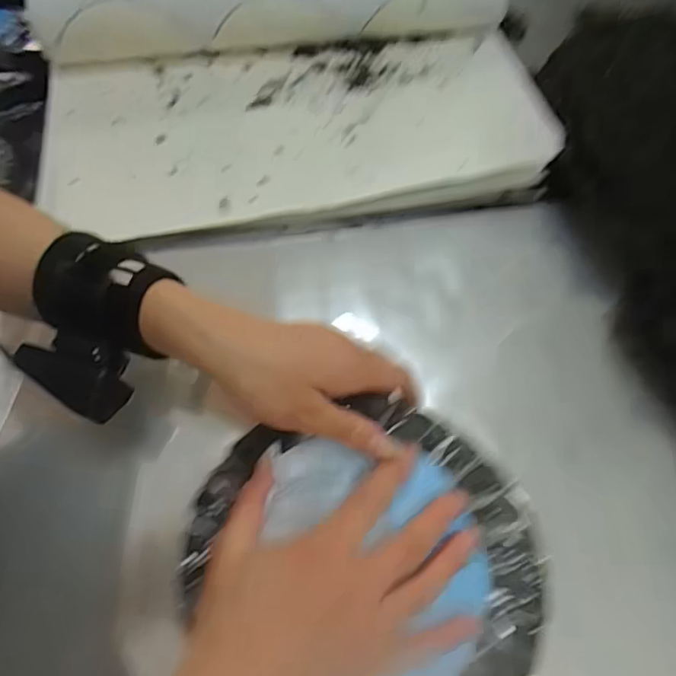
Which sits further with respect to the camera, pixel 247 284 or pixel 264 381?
pixel 247 284

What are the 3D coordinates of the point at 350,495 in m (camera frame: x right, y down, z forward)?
(0.007, 0.090, 0.313)

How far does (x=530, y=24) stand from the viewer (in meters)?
0.56

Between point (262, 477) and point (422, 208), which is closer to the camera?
point (262, 477)

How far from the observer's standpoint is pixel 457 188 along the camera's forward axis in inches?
18.32

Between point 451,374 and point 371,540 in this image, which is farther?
point 451,374

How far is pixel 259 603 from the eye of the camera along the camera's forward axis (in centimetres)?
28.1

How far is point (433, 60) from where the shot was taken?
525mm

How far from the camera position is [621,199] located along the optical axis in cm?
39.6

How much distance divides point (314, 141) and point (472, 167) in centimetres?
14.1

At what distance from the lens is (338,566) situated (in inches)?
11.35

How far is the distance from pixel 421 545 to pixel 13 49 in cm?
142.1

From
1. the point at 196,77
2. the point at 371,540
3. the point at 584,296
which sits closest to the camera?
the point at 371,540

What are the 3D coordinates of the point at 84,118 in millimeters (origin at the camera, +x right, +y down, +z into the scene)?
(-231, -200, 501)

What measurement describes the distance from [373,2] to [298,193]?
203mm

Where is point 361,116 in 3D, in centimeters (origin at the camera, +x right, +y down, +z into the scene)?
(2.2, -20.2, 50.1)

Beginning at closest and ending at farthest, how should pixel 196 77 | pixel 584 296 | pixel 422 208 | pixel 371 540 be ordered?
pixel 371 540
pixel 584 296
pixel 422 208
pixel 196 77

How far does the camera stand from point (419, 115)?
49.0 cm

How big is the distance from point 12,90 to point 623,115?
4.104ft

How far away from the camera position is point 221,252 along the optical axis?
0.44 m

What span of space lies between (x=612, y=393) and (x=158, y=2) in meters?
0.51

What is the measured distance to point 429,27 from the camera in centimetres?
53.7

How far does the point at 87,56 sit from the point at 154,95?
0.08m
